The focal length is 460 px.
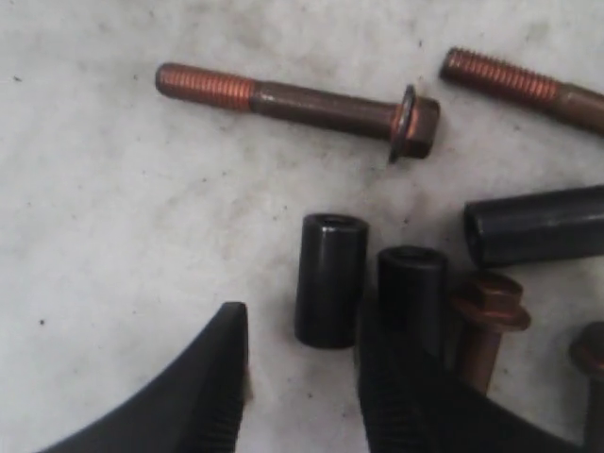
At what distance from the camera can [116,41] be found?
12.9cm

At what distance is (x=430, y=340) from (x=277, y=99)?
0.07m

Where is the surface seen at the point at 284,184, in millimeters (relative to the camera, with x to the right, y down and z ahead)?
(-5, -6, 130)

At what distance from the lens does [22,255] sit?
0.14 m

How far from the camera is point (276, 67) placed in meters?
0.12

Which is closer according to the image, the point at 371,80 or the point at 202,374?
the point at 202,374

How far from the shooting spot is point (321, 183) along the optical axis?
0.13 metres

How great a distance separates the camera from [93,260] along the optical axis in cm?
14.0

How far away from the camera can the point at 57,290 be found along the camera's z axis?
143 mm

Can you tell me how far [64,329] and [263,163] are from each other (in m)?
0.08

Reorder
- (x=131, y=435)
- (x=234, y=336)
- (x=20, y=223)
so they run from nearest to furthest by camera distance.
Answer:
1. (x=131, y=435)
2. (x=234, y=336)
3. (x=20, y=223)

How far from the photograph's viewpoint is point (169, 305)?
14.0 centimetres

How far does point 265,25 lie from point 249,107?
23mm

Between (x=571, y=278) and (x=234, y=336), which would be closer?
(x=234, y=336)

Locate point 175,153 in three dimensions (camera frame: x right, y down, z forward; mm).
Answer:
(-36, -15, 132)

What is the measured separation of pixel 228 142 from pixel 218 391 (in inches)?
2.75

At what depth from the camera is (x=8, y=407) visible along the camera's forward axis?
152mm

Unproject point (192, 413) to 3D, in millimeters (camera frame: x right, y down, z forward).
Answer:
(-16, 31, 69)

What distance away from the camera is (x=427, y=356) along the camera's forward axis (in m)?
0.09

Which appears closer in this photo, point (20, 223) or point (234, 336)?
point (234, 336)

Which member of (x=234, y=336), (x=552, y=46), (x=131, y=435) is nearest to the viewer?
(x=131, y=435)

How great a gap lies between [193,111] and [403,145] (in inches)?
2.31
